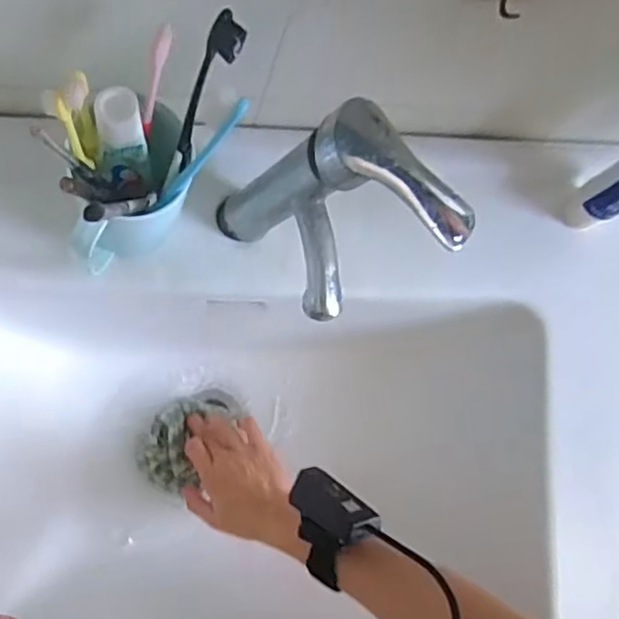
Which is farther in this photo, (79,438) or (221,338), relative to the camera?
(221,338)

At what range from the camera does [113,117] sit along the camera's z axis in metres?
0.391

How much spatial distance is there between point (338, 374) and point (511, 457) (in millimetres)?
170

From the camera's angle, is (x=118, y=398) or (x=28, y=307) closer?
(x=28, y=307)

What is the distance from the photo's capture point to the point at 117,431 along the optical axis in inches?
22.81

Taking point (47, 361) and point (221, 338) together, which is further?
point (221, 338)

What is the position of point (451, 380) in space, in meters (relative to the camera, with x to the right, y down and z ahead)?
(0.119, 0.067, 0.590)

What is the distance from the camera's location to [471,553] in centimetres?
57.7

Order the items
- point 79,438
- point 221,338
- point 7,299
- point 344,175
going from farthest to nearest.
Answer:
point 221,338
point 79,438
point 7,299
point 344,175

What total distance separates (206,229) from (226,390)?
0.193 m

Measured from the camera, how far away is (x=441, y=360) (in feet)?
1.943

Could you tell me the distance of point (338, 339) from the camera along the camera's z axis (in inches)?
24.55

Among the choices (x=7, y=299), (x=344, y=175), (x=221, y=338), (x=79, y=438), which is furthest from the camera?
(x=221, y=338)

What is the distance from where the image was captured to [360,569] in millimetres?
482

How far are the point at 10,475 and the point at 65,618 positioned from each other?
14.4cm

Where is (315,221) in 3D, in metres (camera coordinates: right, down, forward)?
(-0.001, -0.053, 0.444)

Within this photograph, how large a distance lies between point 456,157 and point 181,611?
1.546 ft

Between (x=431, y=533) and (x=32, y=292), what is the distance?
42.8 centimetres

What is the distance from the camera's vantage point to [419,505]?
0.608 m

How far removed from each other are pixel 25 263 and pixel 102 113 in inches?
7.18

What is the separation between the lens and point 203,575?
578 mm

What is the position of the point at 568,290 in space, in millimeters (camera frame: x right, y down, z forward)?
(209, -7, 603)

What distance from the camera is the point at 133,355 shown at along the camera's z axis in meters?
0.590
